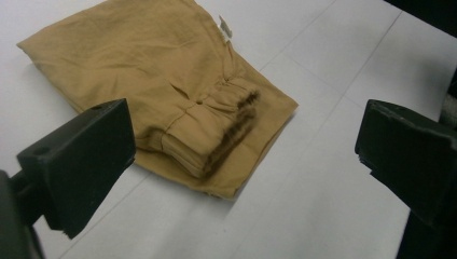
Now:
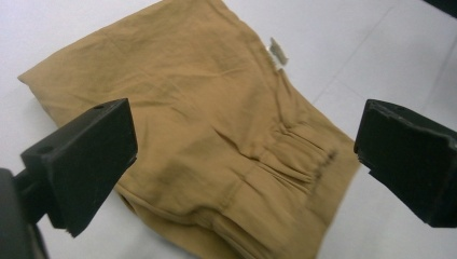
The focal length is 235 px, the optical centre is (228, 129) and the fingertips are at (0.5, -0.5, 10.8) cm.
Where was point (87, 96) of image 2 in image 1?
[70, 59]
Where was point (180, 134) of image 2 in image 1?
[142, 85]
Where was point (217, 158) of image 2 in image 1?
[168, 100]
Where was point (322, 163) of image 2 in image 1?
[245, 98]
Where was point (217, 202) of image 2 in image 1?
[162, 123]
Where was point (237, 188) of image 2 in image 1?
[180, 116]
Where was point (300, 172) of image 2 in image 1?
[227, 105]
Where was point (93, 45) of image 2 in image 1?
[76, 23]
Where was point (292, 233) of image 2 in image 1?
[215, 143]
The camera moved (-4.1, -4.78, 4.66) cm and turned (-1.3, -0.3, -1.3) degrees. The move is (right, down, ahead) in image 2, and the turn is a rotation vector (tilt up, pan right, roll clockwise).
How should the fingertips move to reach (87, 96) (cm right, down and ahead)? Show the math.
Match in image 1: (70, 59)
Lens distortion: small
Without the rotation = (70, 59) rotated by (1.3, 0.3, 1.3) degrees = (72, 50)
Shift in y = 50 - 96 = -46 px
Pixels from centre = 50 - 129 = -79 px
Depth = (focal length · move down - pixels from centre · move ahead) / shift = (235 · (-4.78) - (-79) · 4.66) / (-46) = (-1123.3 - (-368.14)) / (-46) = -755.16 / (-46) = 16.4 cm
Right of the camera = (x - centre x) · depth / focal length = (87 - 228) · 16.4 / 235 = -9.8 cm
Down from the camera = (y - centre y) · depth / focal length = (96 - 129) · 16.4 / 235 = -2.3 cm
From the fingertips = (right, down, depth) - fingertips = (-9.8, -2.3, 16.4) - (0.5, -0.5, 10.8) = (-10.3, -1.8, 5.6) cm
Would the fingertips close on that exact spot? no
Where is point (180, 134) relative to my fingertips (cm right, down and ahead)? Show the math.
Match in image 1: (142, 85)
Lens distortion: small
Without the rotation = (142, 85) rotated by (1.3, 0.3, 1.3) degrees = (144, 78)
Shift in y = 78 - 134 = -56 px
Pixels from centre = 78 - 129 = -51 px
Depth = (focal length · move down - pixels from centre · move ahead) / shift = (235 · (-4.78) - (-51) · 4.66) / (-56) = (-1123.3 - (-237.66)) / (-56) = -885.64 / (-56) = 15.8 cm
Right of the camera = (x - centre x) · depth / focal length = (180 - 228) · 15.8 / 235 = -3.2 cm
Down from the camera = (y - centre y) · depth / focal length = (134 - 129) · 15.8 / 235 = 0.3 cm
From the fingertips = (right, down, depth) - fingertips = (-3.2, 0.3, 15.8) - (0.5, -0.5, 10.8) = (-3.7, 0.8, 5.0) cm
Would the fingertips close on that exact spot? no
